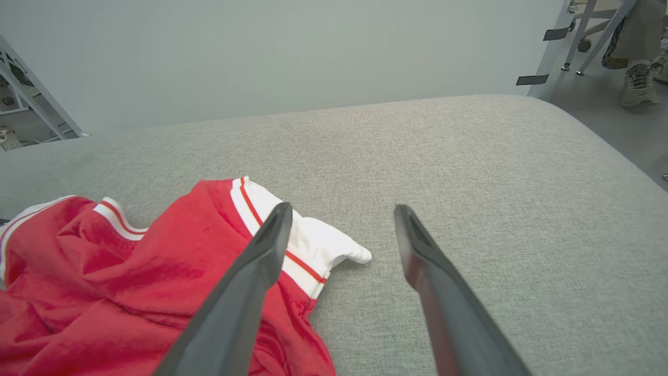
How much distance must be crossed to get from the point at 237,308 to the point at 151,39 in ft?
2.216

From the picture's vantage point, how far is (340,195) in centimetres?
24.5

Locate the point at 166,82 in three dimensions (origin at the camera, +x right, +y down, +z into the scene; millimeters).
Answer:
(-390, -246, 589)

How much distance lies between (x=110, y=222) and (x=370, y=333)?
0.720ft

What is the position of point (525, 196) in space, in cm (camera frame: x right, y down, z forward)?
(17.4, 0.8, 22.7)

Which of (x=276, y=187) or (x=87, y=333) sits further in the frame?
(x=276, y=187)

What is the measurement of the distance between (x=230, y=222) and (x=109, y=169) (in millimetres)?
244

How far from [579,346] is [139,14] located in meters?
0.773

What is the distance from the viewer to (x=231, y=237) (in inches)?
7.27

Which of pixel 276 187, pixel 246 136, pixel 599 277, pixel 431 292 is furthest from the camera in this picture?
pixel 246 136

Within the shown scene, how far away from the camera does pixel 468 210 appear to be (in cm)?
22.0

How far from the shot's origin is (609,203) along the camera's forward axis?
0.214 metres

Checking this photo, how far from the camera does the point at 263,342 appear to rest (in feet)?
0.496

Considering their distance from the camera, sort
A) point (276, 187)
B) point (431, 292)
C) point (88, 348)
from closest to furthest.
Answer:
point (431, 292) → point (88, 348) → point (276, 187)

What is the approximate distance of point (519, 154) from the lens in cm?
27.0

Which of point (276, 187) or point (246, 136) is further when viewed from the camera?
point (246, 136)

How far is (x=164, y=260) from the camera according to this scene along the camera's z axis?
0.169 meters

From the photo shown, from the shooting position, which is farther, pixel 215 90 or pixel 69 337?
pixel 215 90

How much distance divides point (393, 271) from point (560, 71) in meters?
1.679

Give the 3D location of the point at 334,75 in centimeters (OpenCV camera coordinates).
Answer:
(0.4, -24.9, 56.4)

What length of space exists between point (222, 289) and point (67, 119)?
0.956 metres

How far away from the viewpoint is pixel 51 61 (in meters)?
0.557

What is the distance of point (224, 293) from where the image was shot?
64 millimetres
